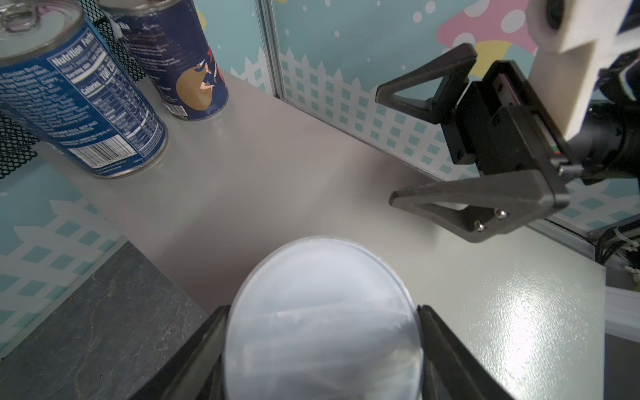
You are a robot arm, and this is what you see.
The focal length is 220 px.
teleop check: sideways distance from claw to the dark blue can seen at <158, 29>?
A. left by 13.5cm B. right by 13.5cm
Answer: A
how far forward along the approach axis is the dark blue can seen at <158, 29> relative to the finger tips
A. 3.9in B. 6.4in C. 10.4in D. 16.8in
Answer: B
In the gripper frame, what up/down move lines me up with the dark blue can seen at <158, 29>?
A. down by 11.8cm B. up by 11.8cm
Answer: B
